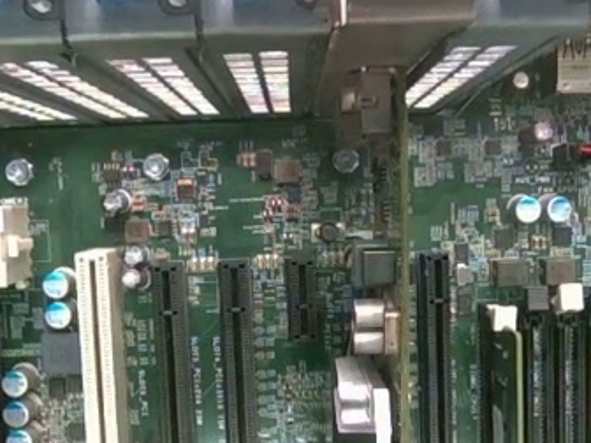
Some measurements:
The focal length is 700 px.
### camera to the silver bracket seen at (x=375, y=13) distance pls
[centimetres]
Approximately 10.8 cm.

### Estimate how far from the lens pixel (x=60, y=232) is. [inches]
I'd say 8.7 in.

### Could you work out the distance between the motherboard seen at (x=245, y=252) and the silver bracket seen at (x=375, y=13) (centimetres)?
Roughly 12.2 cm in a straight line.

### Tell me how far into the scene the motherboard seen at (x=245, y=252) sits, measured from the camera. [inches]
8.6 in.

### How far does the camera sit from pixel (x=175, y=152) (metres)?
It's 0.219 m away.

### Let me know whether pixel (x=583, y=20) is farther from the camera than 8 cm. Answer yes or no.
yes

